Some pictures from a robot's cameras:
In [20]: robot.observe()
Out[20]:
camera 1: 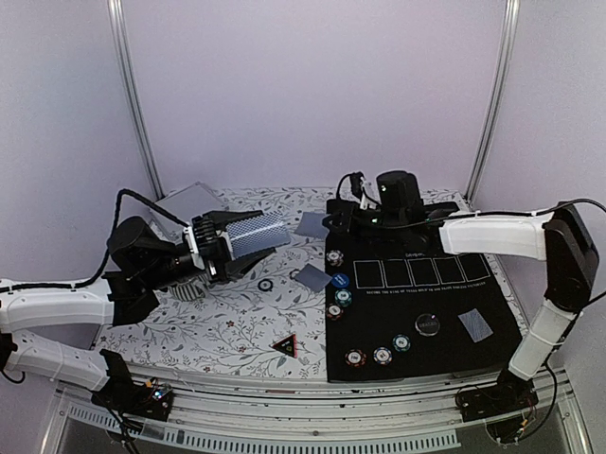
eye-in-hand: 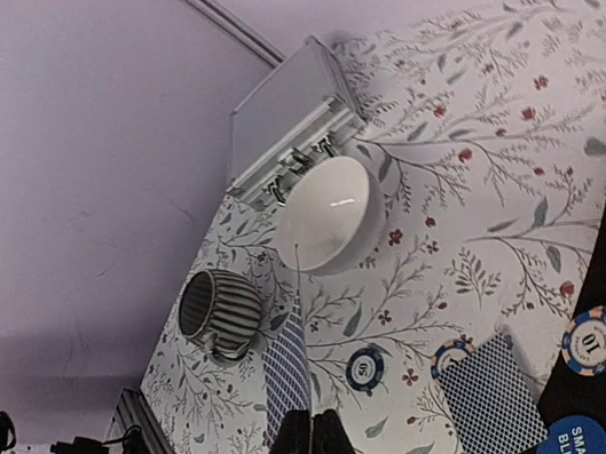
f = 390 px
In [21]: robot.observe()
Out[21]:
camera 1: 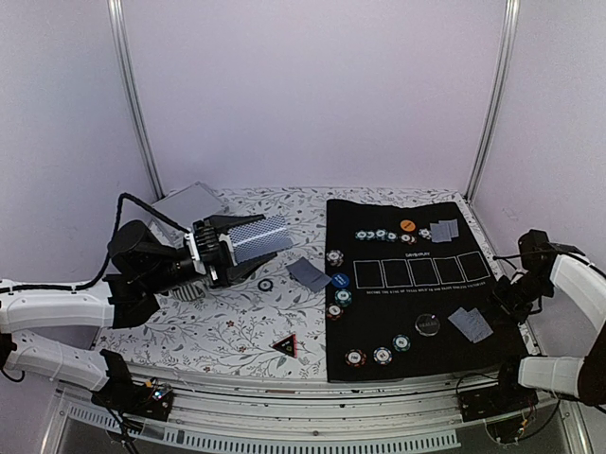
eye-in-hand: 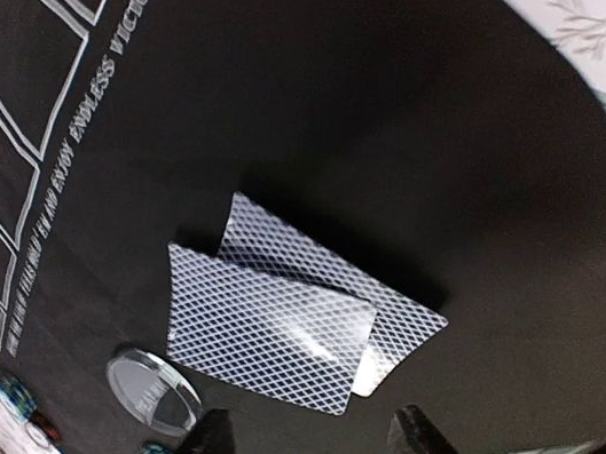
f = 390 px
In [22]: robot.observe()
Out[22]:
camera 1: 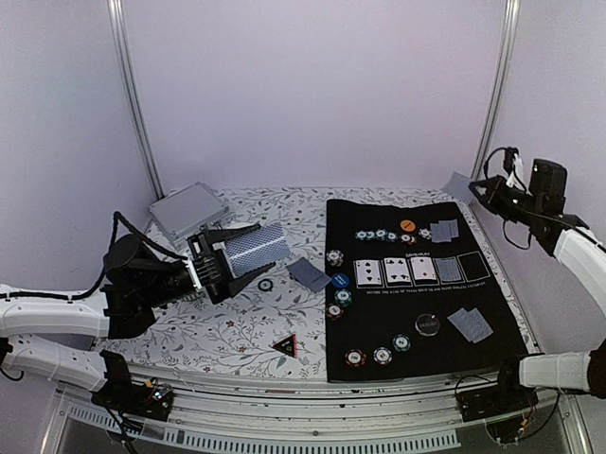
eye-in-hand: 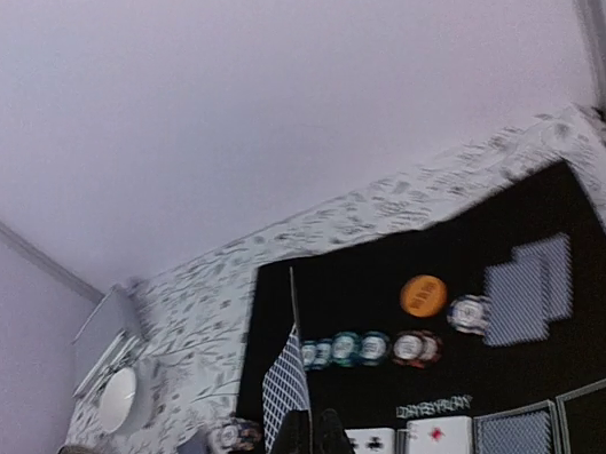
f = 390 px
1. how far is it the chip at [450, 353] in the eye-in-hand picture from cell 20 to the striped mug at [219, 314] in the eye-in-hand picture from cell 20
244 mm
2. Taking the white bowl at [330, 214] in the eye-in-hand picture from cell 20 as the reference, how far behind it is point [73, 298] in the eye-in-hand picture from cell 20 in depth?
199 mm
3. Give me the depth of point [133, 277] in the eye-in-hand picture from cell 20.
671 mm
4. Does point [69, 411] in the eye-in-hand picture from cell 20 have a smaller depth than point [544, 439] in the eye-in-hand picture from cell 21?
no
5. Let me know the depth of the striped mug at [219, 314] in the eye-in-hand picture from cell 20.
410 mm
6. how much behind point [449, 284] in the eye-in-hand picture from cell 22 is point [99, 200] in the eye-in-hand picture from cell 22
300 mm
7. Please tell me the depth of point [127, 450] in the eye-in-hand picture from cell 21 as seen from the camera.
249 mm
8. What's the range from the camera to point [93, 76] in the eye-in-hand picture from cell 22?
491 mm
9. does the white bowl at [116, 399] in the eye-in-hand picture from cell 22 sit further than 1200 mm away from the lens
no
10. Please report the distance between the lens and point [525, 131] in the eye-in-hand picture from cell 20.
306 mm
